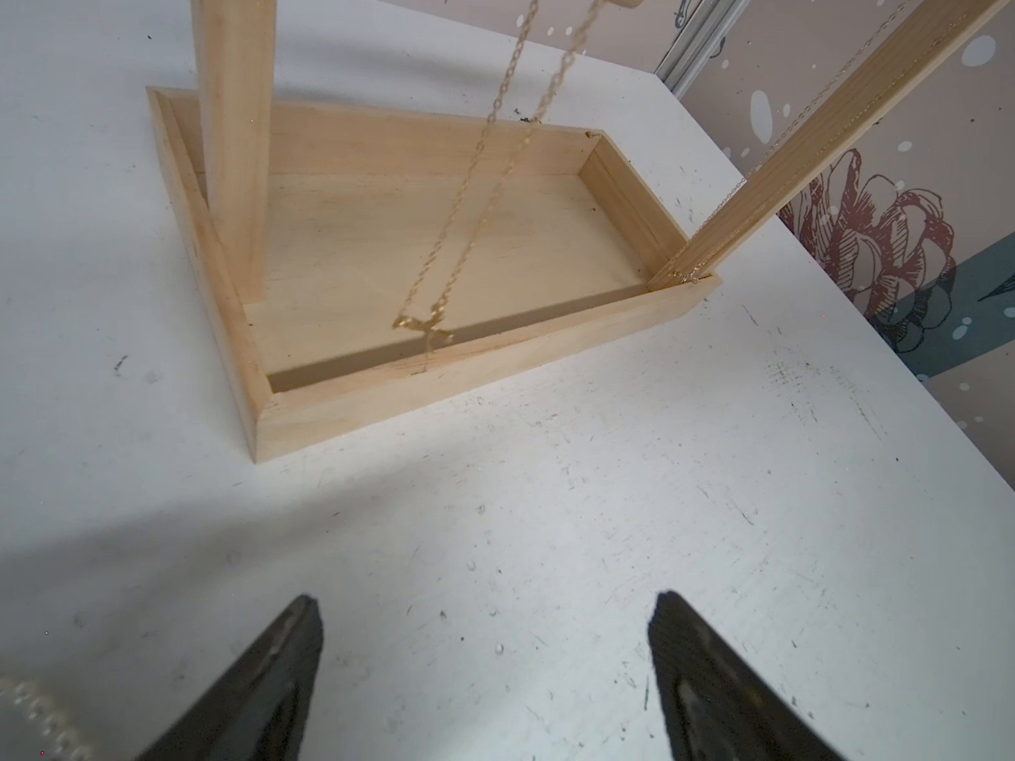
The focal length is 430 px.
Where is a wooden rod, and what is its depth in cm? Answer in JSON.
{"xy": [775, 186], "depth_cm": 24.7}
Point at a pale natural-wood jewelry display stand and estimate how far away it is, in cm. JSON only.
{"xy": [310, 193], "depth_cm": 23.2}
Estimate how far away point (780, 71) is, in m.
0.557
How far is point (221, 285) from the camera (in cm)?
14.8
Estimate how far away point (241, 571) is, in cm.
14.2
